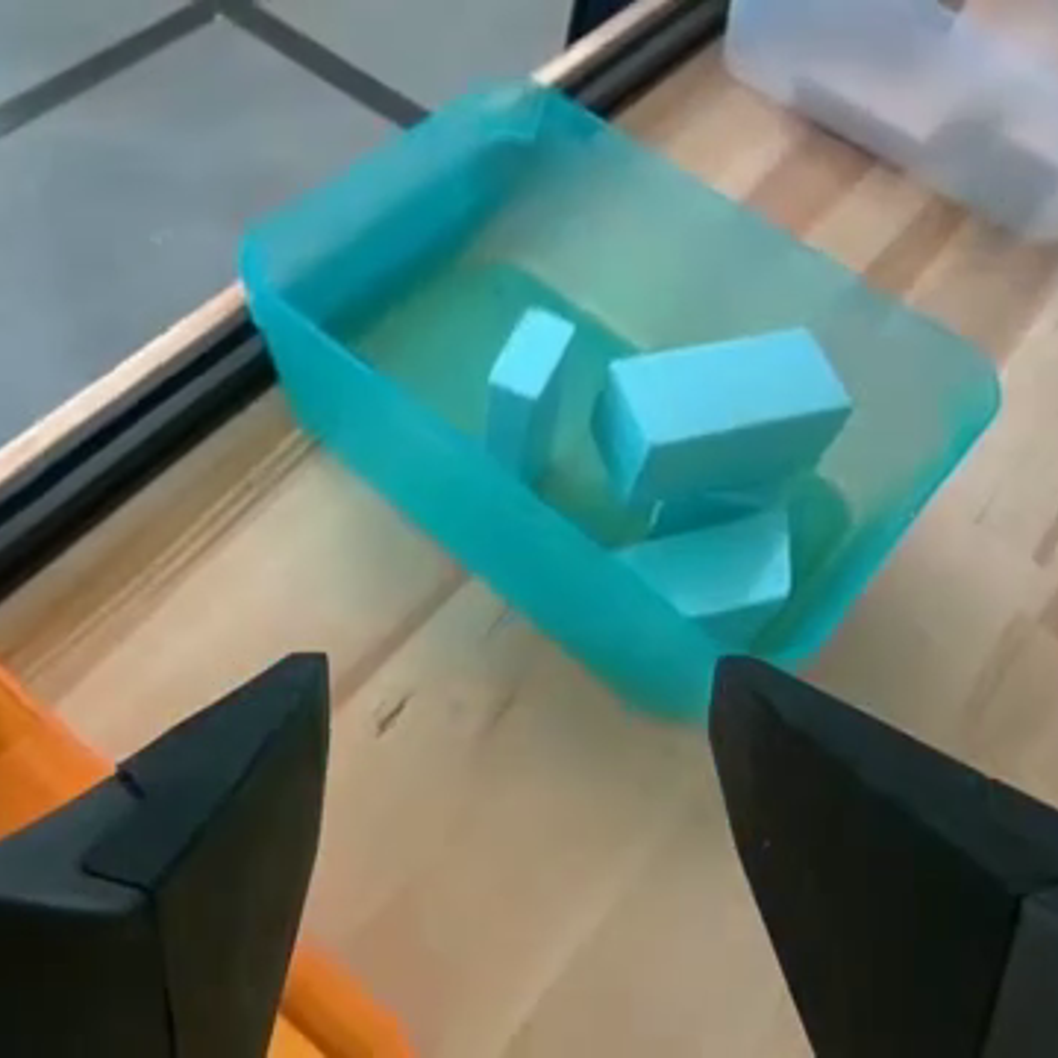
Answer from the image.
Edge to edge, how wide is the small teal block at (721, 412)? In centimeters, please. Tell me briefly. -> The real width of the small teal block at (721, 412) is roughly 4.0 centimeters.
Tell me the actual length of the small teal block at (721, 412). In centimeters, please. Tell me briefly. -> Taking its longest dimension, the small teal block at (721, 412) measures about 6.7 centimeters.
